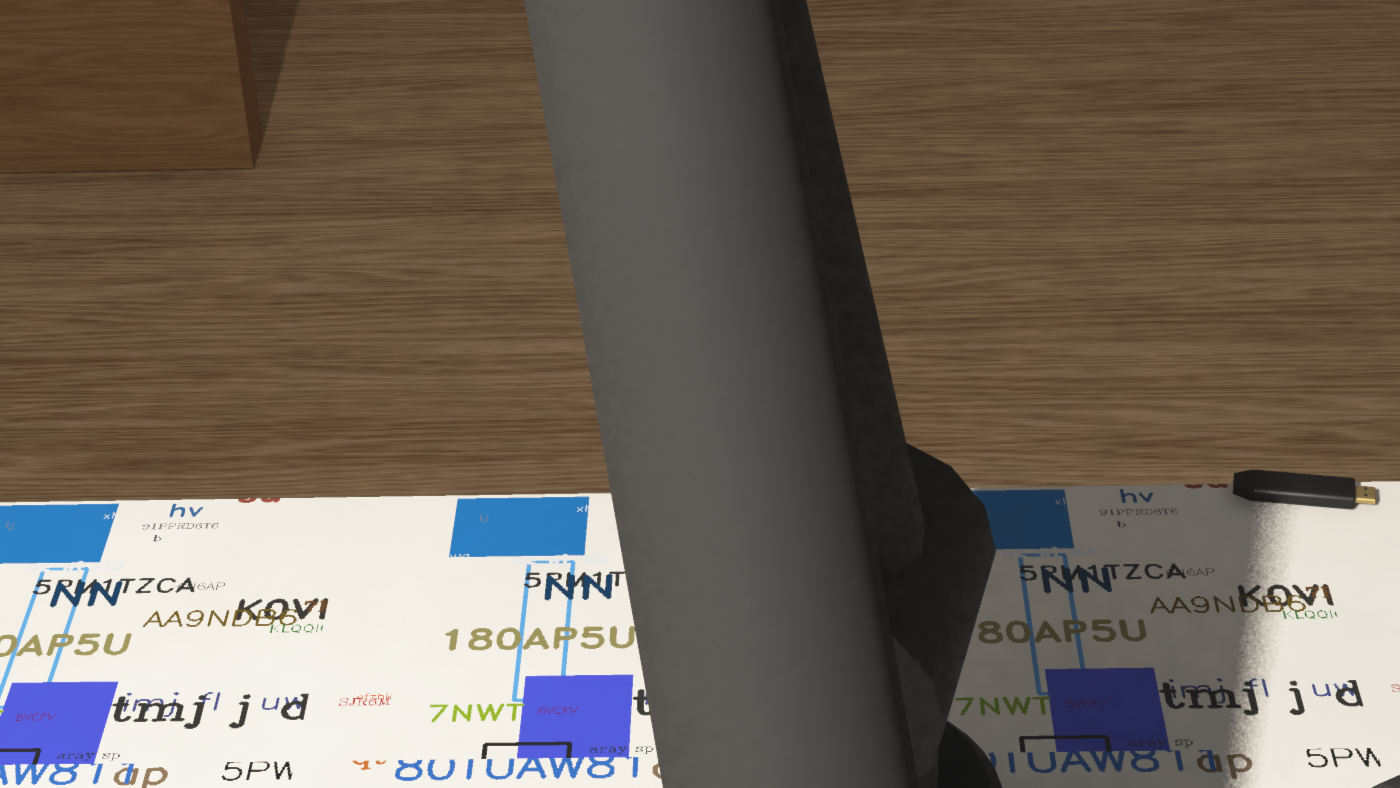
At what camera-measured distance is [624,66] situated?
1.717 ft

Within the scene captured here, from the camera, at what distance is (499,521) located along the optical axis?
2.961ft

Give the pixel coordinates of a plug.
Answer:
(1301, 489)

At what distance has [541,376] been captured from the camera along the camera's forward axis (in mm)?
2615

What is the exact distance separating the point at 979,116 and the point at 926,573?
2399mm

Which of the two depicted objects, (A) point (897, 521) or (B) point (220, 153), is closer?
(A) point (897, 521)

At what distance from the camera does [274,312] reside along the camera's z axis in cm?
272.8

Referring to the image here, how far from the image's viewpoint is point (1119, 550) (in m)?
0.879

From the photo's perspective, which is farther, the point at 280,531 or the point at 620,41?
the point at 280,531

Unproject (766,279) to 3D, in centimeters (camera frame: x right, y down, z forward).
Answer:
(1.3, -2.3, 52.4)

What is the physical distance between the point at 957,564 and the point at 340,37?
265.4 centimetres

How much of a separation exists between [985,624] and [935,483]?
15.8 centimetres

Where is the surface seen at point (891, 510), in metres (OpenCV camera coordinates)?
(0.049, 0.030, 0.664)

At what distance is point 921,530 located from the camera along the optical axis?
682 millimetres

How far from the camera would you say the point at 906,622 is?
659mm

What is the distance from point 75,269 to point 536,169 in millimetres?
523

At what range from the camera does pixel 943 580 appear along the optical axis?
68.2 cm

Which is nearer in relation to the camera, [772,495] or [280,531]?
[772,495]
